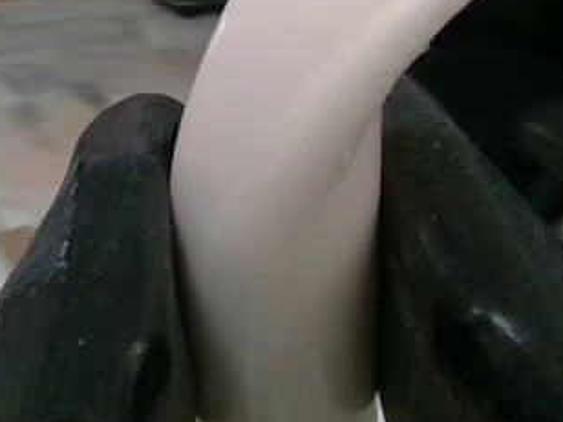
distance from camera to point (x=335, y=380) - 76 millimeters
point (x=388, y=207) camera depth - 71 millimeters
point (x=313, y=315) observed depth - 70 millimeters
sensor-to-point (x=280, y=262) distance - 66 millimeters
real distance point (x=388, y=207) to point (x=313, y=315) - 12 millimeters
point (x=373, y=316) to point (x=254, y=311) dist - 12 millimeters
